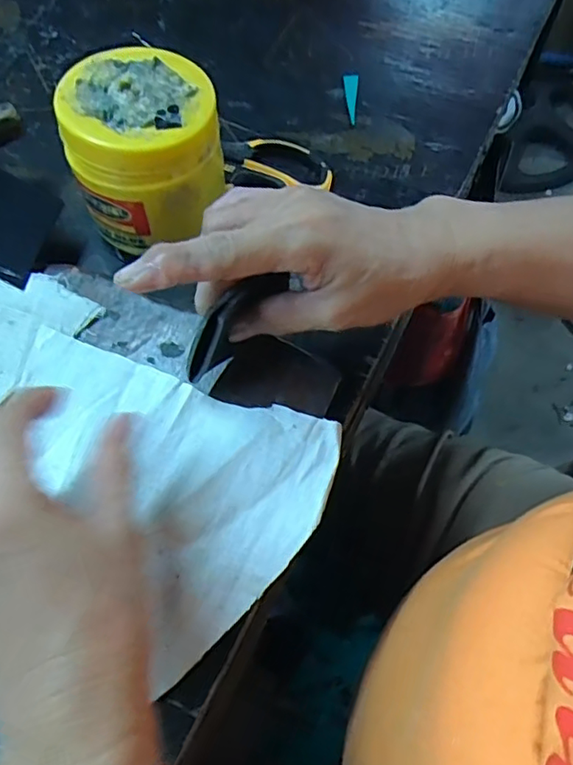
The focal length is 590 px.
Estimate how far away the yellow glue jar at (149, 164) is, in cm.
38.3
